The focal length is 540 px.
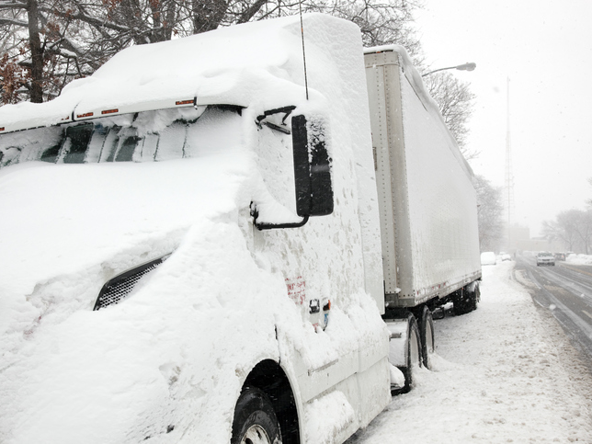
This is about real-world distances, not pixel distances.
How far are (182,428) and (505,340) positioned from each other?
9644mm

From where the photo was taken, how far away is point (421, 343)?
302 inches

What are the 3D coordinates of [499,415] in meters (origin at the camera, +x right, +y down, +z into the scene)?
(2.10, 1.99, 5.60)

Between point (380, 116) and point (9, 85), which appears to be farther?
point (9, 85)

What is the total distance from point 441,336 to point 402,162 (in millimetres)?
6414

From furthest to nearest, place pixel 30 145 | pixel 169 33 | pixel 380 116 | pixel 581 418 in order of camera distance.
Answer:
pixel 169 33 → pixel 380 116 → pixel 581 418 → pixel 30 145

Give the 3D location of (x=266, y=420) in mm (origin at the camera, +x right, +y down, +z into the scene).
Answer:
(-162, 1073, 2911)

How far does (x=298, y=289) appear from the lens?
3.40 metres

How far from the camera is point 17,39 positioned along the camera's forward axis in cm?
1248

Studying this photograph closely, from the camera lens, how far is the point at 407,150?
6.86m

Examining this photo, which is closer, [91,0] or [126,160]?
[126,160]

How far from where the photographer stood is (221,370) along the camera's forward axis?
2.41m

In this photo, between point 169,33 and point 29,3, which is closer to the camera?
point 29,3

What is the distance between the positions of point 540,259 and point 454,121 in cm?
3772

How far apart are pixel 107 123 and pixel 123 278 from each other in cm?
164

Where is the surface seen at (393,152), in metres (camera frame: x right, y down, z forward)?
(1.21, -0.87, 6.72)

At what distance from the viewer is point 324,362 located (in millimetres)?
3638

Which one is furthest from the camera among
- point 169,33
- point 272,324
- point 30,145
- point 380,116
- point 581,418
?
point 169,33

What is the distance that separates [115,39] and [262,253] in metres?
10.3

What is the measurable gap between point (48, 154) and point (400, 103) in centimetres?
440

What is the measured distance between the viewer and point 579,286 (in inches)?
1055

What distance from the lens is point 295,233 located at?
11.4ft

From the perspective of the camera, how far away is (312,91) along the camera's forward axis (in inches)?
122
